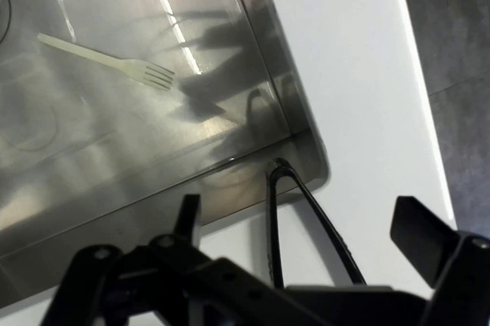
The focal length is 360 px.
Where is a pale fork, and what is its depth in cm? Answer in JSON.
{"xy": [110, 60], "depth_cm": 40.4}
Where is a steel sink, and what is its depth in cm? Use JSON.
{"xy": [61, 121], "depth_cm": 42.8}
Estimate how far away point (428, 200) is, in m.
0.290
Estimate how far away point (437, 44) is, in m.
1.094
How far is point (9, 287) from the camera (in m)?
0.359
